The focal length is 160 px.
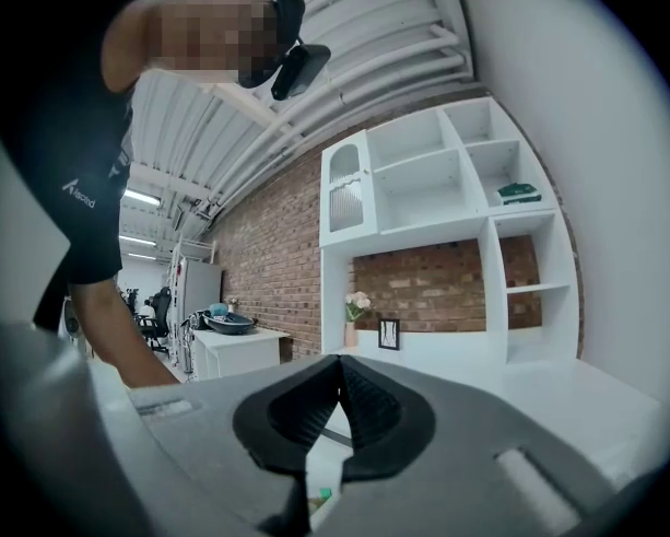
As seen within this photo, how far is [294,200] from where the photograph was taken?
1550 millimetres

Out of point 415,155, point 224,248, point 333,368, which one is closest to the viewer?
point 333,368

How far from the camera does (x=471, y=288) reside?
668 millimetres

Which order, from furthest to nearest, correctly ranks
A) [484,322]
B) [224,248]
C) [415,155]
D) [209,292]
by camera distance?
[224,248] → [209,292] → [415,155] → [484,322]

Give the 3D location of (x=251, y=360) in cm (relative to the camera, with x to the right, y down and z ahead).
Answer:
(-59.2, 64.9, 101.9)

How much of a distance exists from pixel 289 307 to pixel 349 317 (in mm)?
682

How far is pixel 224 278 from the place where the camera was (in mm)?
2272

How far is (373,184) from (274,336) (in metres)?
1.242

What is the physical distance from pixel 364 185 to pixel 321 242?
0.342 m

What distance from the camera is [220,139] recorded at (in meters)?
1.595

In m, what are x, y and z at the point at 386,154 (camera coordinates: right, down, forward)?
(0.330, -0.744, 0.925)

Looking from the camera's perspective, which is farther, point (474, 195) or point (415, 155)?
point (415, 155)

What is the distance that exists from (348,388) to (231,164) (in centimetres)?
300.8

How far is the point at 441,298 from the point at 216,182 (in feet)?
11.458

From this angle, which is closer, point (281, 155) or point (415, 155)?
point (415, 155)

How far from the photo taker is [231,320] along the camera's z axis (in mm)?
1214

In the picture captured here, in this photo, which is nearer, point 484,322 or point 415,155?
point 484,322

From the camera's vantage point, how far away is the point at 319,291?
1218 millimetres

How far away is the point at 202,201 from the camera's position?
255.7 cm

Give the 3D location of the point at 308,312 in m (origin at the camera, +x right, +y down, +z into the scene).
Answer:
(-0.204, 0.339, 1.249)

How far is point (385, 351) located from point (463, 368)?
1.260ft

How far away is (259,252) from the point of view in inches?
69.88

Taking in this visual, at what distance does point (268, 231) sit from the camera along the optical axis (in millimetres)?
1731
